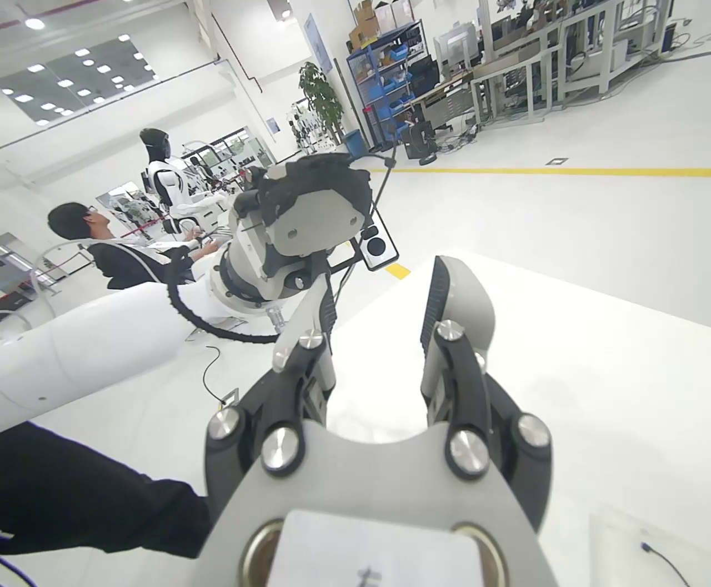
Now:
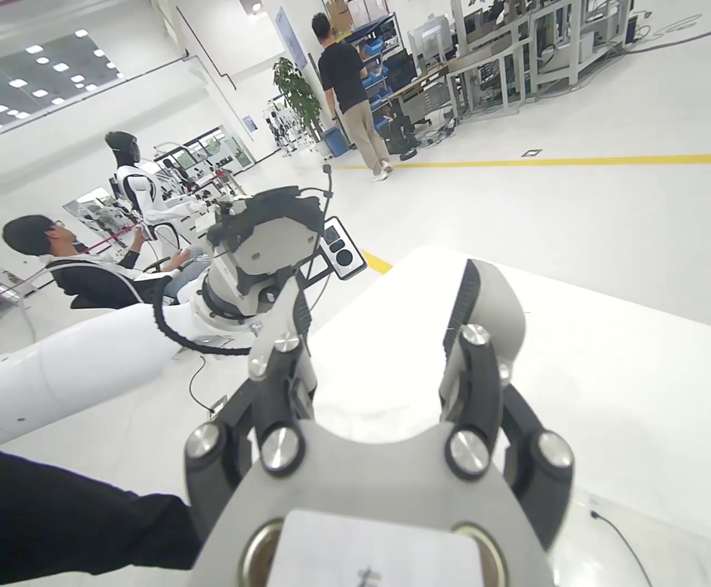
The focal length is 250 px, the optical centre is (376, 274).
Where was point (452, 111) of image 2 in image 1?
[475, 117]
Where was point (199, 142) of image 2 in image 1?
[224, 142]
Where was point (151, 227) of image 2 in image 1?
[176, 220]
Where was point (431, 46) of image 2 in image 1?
[456, 53]
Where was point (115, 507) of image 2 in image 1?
[130, 492]
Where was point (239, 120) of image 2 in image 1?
[263, 122]
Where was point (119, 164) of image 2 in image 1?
[150, 159]
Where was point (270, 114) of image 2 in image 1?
[293, 117]
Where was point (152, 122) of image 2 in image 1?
[182, 121]
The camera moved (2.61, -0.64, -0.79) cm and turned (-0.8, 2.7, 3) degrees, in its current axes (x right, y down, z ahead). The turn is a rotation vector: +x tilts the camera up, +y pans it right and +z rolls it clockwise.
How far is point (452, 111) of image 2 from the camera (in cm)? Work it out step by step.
Match in image 1: (475, 117)
Lens distortion: small
Corrected for the turn = (475, 117) rotated by (0.8, -2.7, -3) degrees = (454, 110)
Shift in x = 454 − 452 = 2 px, too small to triangulate
Depth ≈ 355.3 cm
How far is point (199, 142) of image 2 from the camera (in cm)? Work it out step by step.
Match in image 1: (224, 142)
Lens distortion: small
Corrected for the turn = (224, 142) rotated by (0.8, -2.7, -3) degrees = (199, 142)
Shift in x = 199 − 199 = 0 px, too small to triangulate
Depth ≈ 492.7 cm
